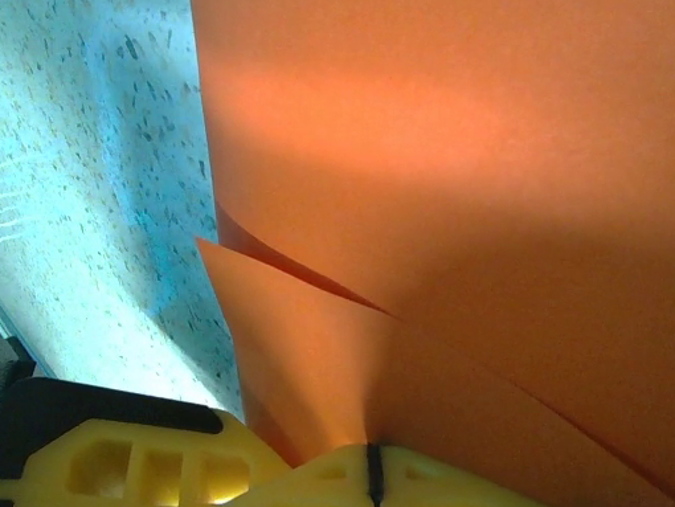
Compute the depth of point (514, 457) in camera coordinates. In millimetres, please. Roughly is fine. About 66 mm from the camera.
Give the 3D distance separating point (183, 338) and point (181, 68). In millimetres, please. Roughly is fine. Straight line: 80 mm.
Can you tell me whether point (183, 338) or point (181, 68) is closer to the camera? Point (181, 68) is closest.
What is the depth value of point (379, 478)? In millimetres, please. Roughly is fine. Around 74 mm.
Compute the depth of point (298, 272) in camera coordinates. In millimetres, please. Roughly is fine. I'd estimate 91 mm.
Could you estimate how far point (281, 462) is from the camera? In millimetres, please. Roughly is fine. Depth: 110 mm.
